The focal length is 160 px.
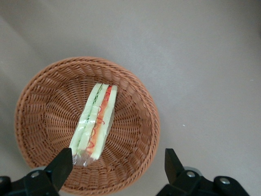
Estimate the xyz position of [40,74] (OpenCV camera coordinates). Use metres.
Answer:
(-0.173, -0.048, 0.298)

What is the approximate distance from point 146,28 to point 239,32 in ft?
0.659

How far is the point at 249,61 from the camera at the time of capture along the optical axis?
13.72 inches

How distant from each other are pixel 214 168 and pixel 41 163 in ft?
1.326

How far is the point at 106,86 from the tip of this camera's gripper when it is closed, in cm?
17.7

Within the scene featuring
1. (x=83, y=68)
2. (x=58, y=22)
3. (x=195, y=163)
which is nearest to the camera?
(x=83, y=68)

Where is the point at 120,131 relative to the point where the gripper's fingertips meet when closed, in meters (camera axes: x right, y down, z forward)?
(-0.014, 0.017, 0.190)

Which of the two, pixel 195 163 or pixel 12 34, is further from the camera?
pixel 195 163

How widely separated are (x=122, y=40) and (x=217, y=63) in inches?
8.53

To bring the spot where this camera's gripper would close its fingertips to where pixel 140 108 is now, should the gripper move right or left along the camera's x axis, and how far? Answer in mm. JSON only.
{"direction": "right", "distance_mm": 31}

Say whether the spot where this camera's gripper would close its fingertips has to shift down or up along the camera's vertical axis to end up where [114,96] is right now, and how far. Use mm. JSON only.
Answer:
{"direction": "up", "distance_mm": 60}

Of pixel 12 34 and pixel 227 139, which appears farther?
pixel 227 139

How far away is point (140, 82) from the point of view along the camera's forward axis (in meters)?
0.300

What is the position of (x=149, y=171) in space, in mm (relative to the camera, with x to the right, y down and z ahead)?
(44, 175, 390)

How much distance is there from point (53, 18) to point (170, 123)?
1.126ft

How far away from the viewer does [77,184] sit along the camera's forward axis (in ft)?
1.139

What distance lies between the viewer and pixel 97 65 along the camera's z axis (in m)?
0.295

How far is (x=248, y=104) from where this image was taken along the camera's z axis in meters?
0.364

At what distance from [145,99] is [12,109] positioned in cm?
30.9

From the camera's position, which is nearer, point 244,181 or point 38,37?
point 38,37

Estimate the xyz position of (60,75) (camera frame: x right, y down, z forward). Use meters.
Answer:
(-0.144, -0.049, 0.318)

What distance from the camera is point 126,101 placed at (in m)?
0.346

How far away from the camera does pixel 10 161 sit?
385 millimetres

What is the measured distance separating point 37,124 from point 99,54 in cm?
20.5

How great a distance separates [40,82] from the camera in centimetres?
30.6

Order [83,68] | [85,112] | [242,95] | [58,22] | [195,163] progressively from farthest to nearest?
[195,163], [242,95], [58,22], [83,68], [85,112]

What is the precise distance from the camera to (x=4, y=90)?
1.169ft
